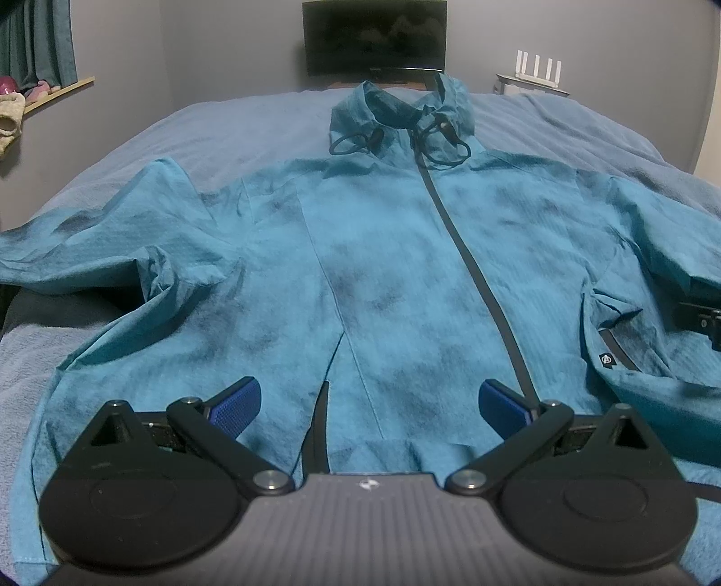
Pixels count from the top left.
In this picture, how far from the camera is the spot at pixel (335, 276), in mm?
353
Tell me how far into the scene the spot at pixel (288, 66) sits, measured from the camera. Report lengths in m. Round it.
1.69
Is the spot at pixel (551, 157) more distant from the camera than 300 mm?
Yes
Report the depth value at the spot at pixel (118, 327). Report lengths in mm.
181
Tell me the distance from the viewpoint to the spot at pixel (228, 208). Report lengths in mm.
434
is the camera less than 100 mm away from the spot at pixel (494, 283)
No
